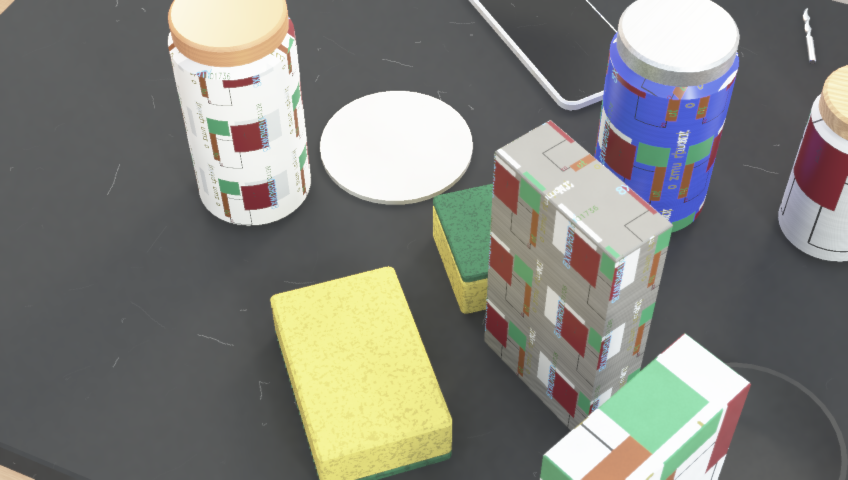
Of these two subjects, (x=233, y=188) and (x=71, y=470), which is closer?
(x=71, y=470)

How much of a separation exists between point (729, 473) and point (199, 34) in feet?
1.242

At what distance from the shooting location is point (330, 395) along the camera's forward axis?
68.1 cm

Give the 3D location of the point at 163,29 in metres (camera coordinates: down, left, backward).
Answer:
(-0.155, 0.192, -0.930)

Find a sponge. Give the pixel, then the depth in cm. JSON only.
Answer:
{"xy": [361, 378], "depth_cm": 68.8}

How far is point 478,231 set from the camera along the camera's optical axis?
75.5 centimetres

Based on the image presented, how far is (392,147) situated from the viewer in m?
0.847

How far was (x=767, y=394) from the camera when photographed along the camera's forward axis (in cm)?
70.8

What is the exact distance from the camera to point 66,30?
930 mm

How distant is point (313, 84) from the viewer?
89.2cm

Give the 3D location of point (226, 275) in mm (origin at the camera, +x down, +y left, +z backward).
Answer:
(22, 123, -782)

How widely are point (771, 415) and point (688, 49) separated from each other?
0.210 metres

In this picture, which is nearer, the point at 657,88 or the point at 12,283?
the point at 657,88

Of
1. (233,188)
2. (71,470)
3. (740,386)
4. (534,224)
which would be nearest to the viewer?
(740,386)

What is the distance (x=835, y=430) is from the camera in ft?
2.233

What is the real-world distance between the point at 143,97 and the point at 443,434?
0.358 meters

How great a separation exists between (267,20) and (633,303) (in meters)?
0.260

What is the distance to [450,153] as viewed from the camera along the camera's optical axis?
0.843 m
